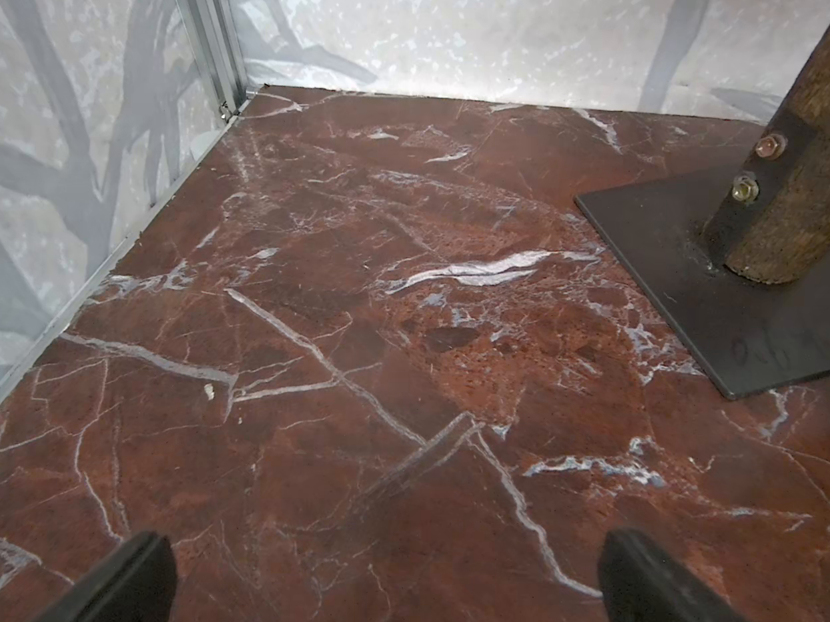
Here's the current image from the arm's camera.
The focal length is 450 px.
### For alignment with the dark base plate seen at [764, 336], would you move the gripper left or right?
right

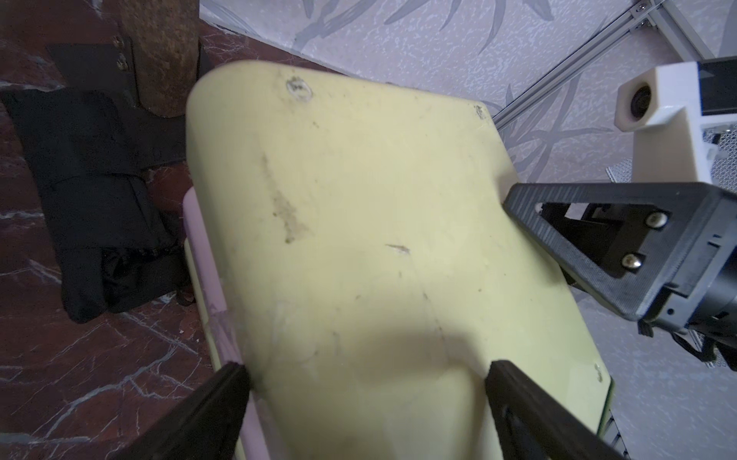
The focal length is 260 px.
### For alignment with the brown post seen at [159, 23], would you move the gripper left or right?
left

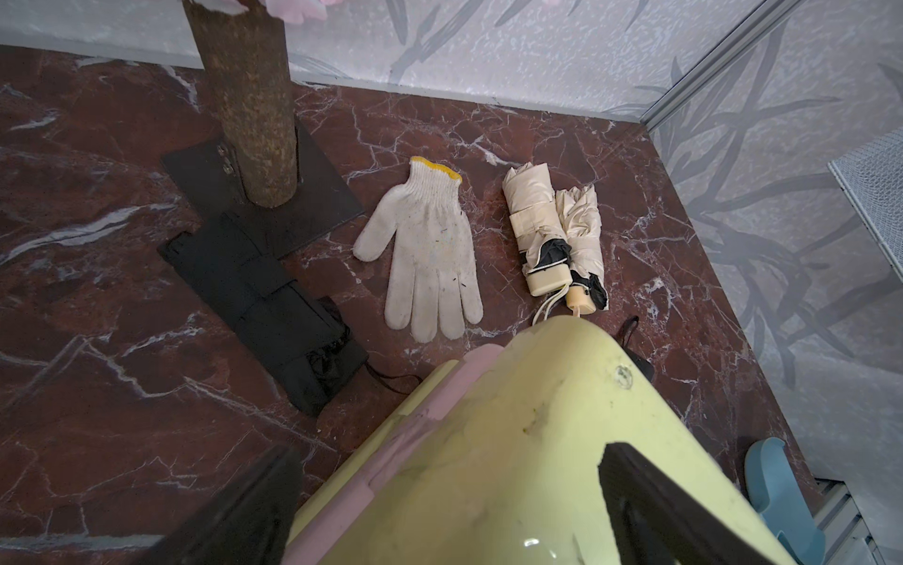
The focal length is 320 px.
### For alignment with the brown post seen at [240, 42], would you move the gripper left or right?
left

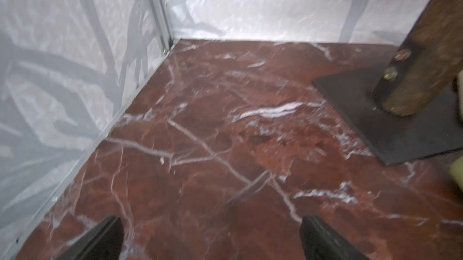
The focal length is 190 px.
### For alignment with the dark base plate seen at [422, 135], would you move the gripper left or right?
right

